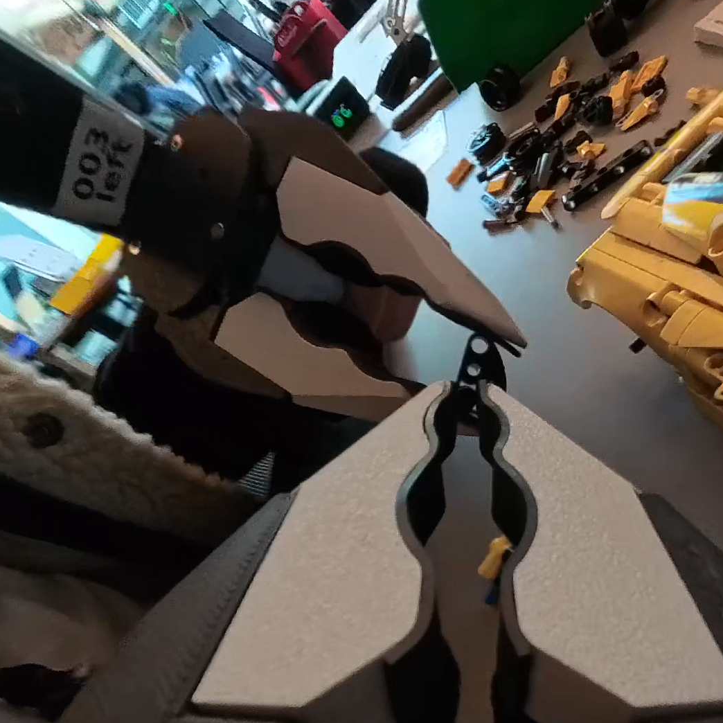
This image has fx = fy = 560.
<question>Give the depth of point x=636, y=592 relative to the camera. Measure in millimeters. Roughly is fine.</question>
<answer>It's 67 mm away.</answer>
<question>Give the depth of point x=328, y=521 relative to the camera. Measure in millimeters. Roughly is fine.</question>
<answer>It's 90 mm away.</answer>
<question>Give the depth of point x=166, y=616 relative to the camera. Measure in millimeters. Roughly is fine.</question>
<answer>It's 77 mm away.</answer>
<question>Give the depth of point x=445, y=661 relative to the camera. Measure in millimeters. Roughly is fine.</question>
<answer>It's 197 mm away.</answer>
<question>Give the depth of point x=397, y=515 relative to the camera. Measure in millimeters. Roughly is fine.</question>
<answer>It's 89 mm away.</answer>
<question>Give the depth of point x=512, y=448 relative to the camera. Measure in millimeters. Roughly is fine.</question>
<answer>It's 102 mm away.</answer>
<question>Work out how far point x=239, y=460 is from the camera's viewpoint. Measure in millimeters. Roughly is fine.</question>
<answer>396 mm, roughly.</answer>
